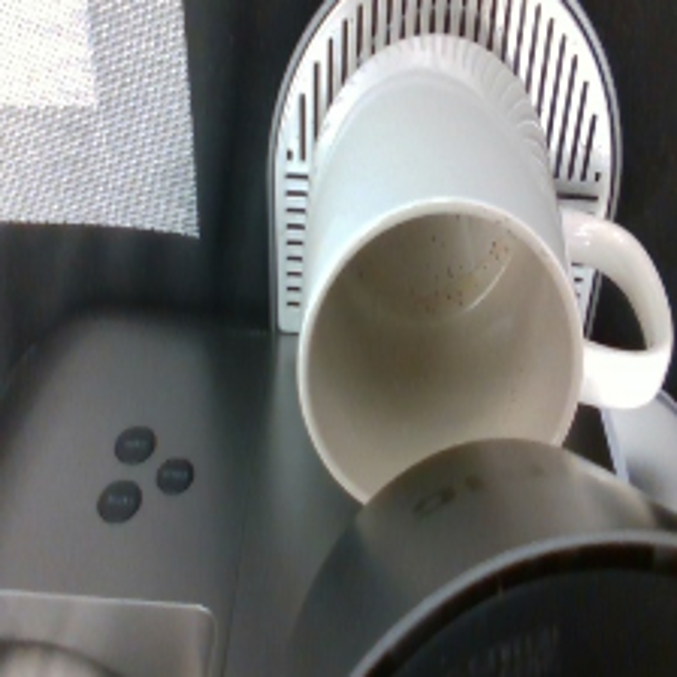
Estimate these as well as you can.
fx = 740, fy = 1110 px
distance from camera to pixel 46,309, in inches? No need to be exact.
Around 15 inches.
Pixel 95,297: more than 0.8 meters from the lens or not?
no
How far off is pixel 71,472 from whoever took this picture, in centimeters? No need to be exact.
I'd say 30 centimeters.
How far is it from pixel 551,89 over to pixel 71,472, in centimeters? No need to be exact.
My estimate is 22 centimeters.
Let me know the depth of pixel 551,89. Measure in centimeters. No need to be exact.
I'd say 30 centimeters.
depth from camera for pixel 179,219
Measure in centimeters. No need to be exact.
36 centimeters from the camera.
